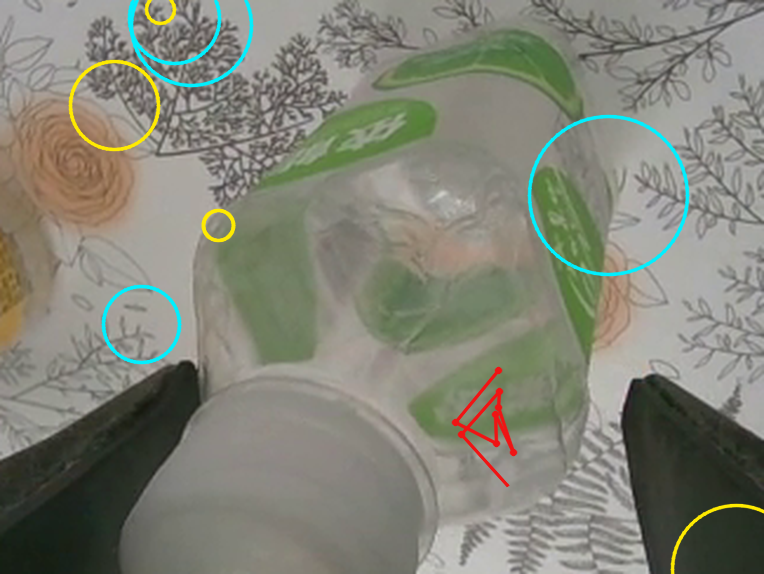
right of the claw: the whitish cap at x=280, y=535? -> no
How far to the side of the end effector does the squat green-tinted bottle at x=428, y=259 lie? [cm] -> 0.3 to the right
